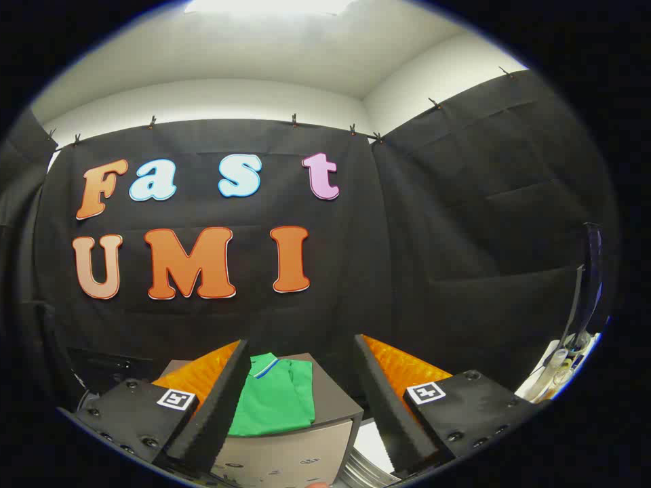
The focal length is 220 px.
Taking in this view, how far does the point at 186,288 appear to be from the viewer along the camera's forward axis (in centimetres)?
77.8

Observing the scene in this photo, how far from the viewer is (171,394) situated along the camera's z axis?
0.053 metres

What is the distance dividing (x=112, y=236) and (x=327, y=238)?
3.528ft

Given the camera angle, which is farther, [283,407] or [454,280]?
[454,280]

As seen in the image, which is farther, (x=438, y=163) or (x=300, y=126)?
(x=300, y=126)

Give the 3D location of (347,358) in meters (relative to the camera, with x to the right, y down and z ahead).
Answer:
(0.138, 0.712, 1.059)

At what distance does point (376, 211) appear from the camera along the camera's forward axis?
133.8 centimetres

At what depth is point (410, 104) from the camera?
4.355ft

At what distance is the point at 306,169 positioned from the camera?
1.197 meters

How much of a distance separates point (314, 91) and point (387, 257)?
1.780 m

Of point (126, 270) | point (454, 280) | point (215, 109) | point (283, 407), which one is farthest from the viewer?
point (215, 109)

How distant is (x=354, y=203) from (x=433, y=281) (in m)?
0.668

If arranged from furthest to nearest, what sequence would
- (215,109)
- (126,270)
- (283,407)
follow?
(215,109)
(126,270)
(283,407)

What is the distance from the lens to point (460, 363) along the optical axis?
79.6 centimetres

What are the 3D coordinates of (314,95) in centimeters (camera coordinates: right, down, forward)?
(-4.1, -153.1, 156.2)

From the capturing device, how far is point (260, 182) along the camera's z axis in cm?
105.6

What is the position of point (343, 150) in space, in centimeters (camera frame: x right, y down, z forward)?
(13.5, -71.5, 137.0)

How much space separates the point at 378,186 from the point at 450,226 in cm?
57.6

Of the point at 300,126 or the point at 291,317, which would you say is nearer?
the point at 291,317

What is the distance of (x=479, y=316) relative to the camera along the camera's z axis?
31.49 inches

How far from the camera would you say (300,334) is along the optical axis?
3.188 feet

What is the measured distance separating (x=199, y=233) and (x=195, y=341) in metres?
0.547

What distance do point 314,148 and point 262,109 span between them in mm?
572
